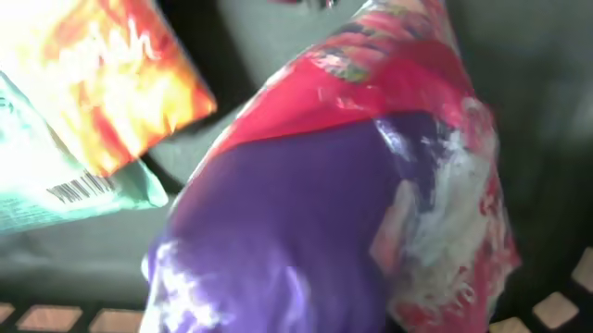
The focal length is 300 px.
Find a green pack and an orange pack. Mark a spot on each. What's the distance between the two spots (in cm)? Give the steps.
Green pack: at (52, 193), depth ~ 12.6 cm
Orange pack: at (94, 58), depth ~ 9.0 cm
Offset in the image plane ~ 6.1 cm
Depth offset = 12.6 - 9.0 = 3.6 cm
Straight-line distance = sqrt(offset in the image plane**2 + depth offset**2) = sqrt(6.1**2 + 3.6**2) = 7.1 cm
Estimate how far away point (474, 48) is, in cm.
12.9
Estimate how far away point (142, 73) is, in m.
0.10
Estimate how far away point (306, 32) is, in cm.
12.8
